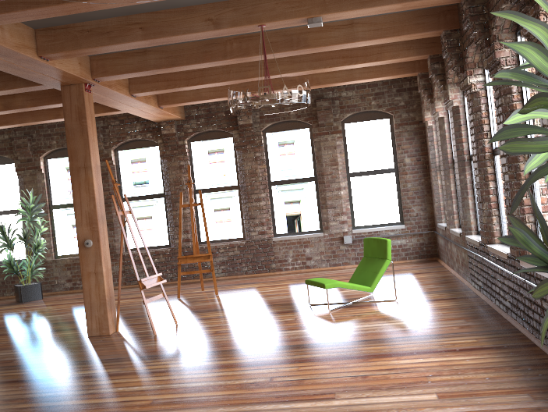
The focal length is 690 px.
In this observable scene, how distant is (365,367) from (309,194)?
7.48m

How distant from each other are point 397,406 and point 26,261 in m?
10.7

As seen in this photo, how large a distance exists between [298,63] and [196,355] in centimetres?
449

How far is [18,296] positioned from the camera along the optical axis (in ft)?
41.6

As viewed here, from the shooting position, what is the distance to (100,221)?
8.42 m

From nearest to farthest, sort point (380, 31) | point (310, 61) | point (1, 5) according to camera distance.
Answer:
point (1, 5), point (380, 31), point (310, 61)

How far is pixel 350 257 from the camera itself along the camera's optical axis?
505 inches

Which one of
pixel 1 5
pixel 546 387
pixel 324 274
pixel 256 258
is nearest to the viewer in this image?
pixel 546 387

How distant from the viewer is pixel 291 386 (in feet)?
17.6

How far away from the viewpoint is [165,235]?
13370 mm

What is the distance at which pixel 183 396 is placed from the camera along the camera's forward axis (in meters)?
5.37

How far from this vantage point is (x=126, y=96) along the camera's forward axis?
9629 millimetres

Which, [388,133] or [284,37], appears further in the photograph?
[388,133]

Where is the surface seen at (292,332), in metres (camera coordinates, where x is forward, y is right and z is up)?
(7.41, 0.20, -1.36)

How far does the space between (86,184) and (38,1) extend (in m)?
3.34

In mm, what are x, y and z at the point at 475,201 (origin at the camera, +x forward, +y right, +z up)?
(9130, 2626, 57)

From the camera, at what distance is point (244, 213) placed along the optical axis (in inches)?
515

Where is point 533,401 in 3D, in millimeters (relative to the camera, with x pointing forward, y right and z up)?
(4487, 1660, -1250)

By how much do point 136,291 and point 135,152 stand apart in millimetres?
2753

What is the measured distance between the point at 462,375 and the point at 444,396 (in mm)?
520

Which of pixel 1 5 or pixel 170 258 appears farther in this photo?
pixel 170 258

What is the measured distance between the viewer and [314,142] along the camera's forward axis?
1292cm
